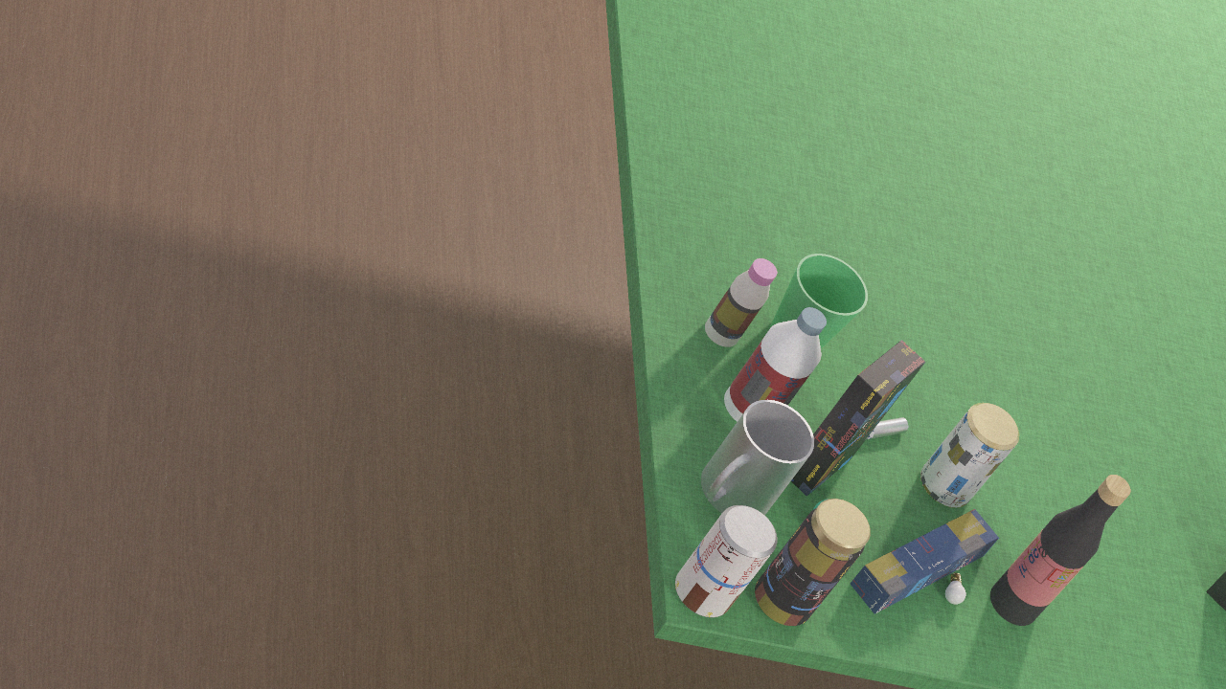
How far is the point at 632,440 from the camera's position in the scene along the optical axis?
4208 millimetres

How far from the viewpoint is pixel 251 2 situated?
446.5 cm

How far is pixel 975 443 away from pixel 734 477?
0.30 m

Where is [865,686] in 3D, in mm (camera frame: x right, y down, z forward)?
(358, 486, 4090)

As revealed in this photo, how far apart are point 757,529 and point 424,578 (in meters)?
1.00

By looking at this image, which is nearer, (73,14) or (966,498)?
(966,498)

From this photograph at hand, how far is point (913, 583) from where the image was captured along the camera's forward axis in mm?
3154

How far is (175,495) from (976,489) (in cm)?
112.5

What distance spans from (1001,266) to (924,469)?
41.1 cm

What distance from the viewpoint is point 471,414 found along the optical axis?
161.92 inches

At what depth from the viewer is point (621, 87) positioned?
3.54 metres

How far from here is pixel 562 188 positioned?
4484 mm

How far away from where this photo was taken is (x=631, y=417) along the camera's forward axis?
4236mm

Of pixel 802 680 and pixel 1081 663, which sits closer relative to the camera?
pixel 1081 663

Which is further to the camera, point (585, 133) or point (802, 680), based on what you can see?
point (585, 133)

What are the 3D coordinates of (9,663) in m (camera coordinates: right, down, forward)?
(-0.744, 0.393, 3.550)

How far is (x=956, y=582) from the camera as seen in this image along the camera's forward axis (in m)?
3.21
